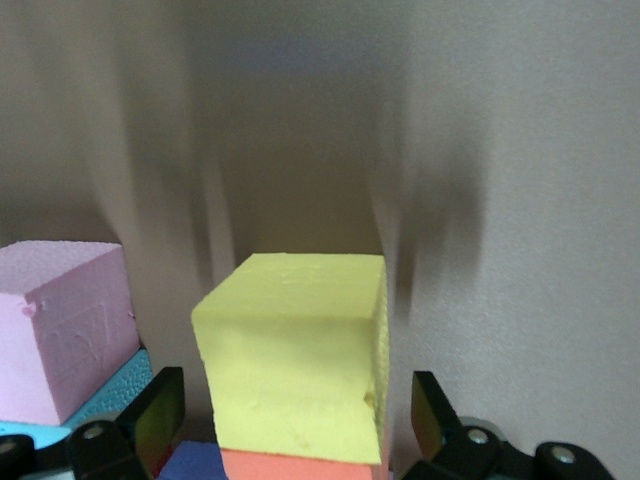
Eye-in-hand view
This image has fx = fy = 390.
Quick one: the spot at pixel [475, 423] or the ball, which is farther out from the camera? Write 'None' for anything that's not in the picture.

None

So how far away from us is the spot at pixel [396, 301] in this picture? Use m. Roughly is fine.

0.18m.

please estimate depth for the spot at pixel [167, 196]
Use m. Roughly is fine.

0.18m.

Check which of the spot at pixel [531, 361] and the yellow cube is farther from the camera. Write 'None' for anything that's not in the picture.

The spot at pixel [531, 361].

